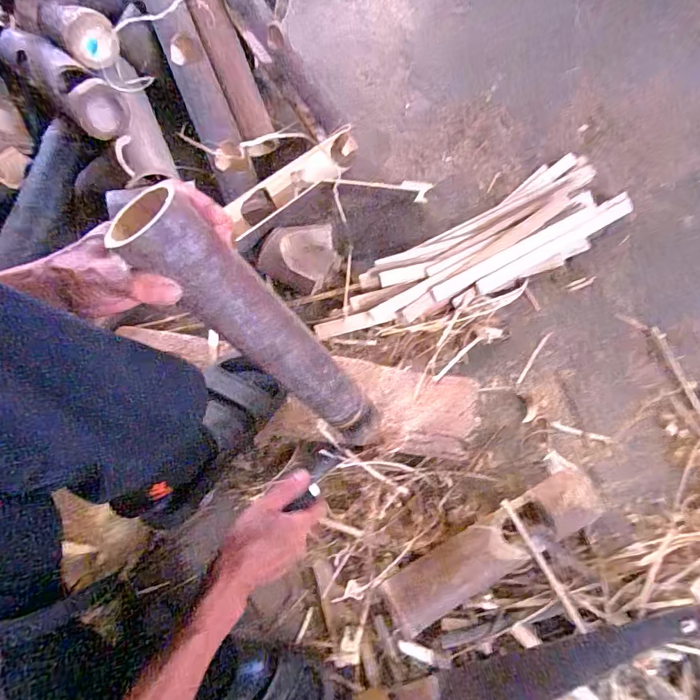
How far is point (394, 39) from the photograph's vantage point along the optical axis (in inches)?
34.97

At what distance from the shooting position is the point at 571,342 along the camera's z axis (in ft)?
2.300

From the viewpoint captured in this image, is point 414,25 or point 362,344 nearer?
point 362,344

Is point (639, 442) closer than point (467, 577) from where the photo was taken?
No

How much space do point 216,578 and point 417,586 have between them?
0.857 feet

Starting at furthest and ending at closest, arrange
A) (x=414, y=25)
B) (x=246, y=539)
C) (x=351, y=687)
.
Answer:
(x=414, y=25) → (x=351, y=687) → (x=246, y=539)

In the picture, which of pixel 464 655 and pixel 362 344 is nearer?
pixel 464 655

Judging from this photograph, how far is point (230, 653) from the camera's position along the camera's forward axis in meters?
0.508

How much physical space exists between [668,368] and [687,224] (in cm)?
28.0

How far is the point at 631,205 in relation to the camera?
76.4 centimetres

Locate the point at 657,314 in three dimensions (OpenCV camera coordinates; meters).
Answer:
(0.503, -0.059, 0.719)

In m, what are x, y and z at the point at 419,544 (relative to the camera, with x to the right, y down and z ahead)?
(0.092, 0.260, 0.586)

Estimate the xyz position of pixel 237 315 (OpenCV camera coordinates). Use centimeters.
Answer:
(-8.9, -2.7, 34.7)

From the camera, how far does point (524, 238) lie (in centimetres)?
71.5

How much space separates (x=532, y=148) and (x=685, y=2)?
1.669 ft

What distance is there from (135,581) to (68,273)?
0.287 m

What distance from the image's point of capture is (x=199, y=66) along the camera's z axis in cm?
71.2

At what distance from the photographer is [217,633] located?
39.1cm

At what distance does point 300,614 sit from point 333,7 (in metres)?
1.128

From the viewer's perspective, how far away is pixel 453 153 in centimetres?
81.1

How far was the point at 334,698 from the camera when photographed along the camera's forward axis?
0.529 meters

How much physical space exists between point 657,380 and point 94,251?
2.529 ft

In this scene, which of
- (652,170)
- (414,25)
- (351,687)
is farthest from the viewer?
(414,25)
